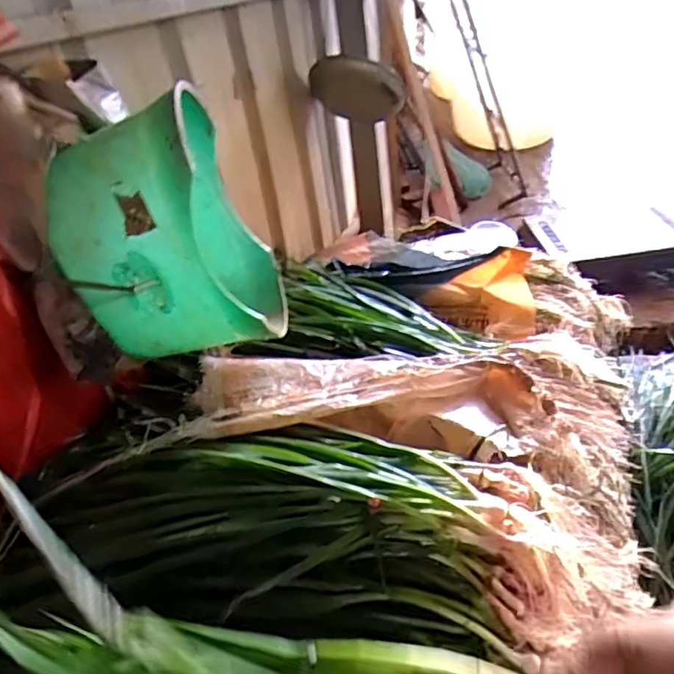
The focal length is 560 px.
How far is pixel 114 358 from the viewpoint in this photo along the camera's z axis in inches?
26.55

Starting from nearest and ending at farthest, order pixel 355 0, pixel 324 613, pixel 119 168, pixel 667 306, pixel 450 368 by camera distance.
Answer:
1. pixel 324 613
2. pixel 119 168
3. pixel 450 368
4. pixel 355 0
5. pixel 667 306

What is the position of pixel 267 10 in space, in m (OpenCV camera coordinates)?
(-0.152, -0.709, 1.227)

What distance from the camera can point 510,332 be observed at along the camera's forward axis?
987mm

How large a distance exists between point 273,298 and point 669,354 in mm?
1675

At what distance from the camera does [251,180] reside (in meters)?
1.234

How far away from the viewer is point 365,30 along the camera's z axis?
4.722ft

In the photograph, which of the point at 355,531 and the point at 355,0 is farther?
the point at 355,0

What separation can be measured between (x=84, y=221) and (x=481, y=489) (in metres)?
0.501

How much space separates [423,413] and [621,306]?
1.029 m

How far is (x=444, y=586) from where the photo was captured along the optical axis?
0.525 m

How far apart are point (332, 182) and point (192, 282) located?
3.484 feet

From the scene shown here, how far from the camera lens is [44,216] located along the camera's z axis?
59.1 centimetres

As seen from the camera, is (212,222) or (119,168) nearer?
(119,168)

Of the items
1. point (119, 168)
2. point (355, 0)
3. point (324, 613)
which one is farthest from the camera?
point (355, 0)

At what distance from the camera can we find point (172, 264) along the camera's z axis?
0.615 metres

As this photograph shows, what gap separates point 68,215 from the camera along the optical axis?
0.592 metres

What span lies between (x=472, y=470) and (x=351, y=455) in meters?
0.130

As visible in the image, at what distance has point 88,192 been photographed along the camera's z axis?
59.0cm

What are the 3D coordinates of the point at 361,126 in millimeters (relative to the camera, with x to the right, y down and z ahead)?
(65, -568, 1522)

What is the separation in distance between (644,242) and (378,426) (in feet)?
6.872

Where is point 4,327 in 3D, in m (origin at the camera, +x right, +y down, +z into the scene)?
(-0.361, -0.011, 0.615)

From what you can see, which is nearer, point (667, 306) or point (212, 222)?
point (212, 222)
